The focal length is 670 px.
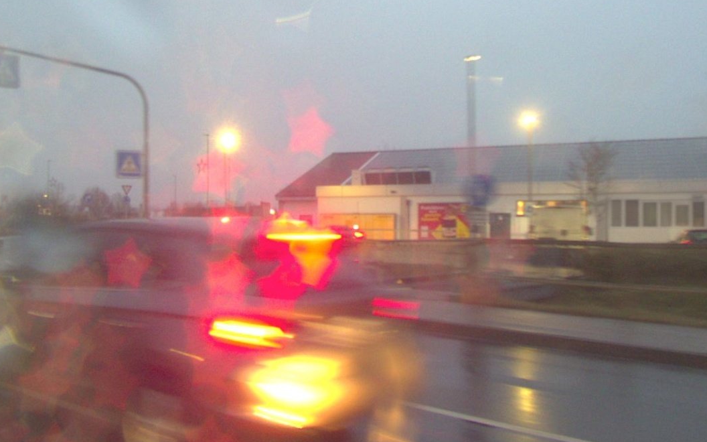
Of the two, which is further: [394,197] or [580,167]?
[394,197]

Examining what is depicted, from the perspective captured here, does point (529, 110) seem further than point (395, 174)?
No

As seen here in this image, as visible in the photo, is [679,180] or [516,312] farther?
[679,180]

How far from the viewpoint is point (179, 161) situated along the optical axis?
20.1 meters

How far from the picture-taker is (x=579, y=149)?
30.7 meters

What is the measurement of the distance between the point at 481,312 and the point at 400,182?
119 feet

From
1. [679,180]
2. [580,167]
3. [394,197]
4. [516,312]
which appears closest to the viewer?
[516,312]

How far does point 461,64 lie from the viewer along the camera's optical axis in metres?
12.2

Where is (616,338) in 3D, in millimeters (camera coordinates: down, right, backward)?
(1667, 3812, -10397)

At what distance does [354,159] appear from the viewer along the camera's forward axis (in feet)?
216

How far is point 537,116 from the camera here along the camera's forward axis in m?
11.8

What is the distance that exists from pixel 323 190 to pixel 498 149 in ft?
147

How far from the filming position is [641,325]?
10.2 meters

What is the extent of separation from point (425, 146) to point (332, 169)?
168 feet

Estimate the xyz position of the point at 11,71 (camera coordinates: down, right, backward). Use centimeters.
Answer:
(-389, -916, -1690)

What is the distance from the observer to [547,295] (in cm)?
1683

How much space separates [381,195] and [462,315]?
34815 millimetres

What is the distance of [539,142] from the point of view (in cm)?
1188

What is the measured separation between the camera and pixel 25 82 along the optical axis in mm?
17038

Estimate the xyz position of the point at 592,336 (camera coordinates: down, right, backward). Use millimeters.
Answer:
(1690, 3561, -10662)

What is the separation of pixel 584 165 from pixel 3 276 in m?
29.6

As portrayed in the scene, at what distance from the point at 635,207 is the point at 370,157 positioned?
29.0 meters

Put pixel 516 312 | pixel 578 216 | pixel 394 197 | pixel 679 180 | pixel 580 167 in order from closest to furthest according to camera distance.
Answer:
pixel 516 312 → pixel 578 216 → pixel 580 167 → pixel 679 180 → pixel 394 197
